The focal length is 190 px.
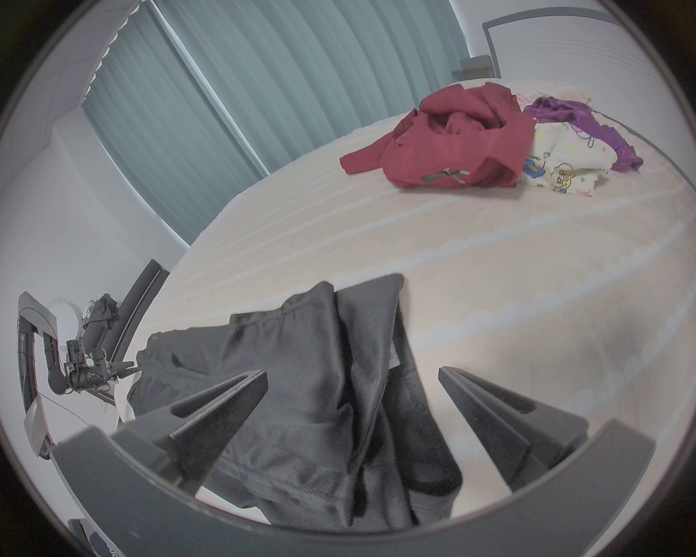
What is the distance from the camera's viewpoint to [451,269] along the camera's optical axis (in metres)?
0.153

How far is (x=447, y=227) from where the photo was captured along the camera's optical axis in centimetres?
18.3

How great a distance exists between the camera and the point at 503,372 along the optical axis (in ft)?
0.299

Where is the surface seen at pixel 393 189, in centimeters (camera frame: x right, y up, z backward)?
(7.4, 14.2, -27.7)

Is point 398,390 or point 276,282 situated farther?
point 276,282

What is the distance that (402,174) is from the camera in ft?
0.733

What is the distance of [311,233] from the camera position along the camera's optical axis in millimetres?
295

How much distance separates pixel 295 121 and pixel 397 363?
161.7 centimetres

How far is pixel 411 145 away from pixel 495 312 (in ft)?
0.732

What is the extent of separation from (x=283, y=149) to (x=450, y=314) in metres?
1.654

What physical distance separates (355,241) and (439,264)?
10.9 cm

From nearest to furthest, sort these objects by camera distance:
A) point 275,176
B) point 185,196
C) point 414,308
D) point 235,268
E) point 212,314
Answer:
point 414,308 → point 212,314 → point 235,268 → point 275,176 → point 185,196

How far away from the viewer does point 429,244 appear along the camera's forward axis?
0.590 ft

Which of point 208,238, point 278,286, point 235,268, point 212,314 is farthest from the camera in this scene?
point 208,238

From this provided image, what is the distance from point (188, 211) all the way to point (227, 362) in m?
2.491

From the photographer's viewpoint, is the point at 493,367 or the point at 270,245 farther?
the point at 270,245

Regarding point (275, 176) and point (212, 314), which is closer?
point (212, 314)

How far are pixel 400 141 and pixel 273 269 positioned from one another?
28.6cm

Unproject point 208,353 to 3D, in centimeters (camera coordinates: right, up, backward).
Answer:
(-19.9, -10.8, -22.1)

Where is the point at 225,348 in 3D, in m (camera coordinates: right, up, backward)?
(-0.158, -0.090, -0.207)

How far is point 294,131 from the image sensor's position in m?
1.161

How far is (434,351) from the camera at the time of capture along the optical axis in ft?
0.397

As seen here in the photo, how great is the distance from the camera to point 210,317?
284 mm
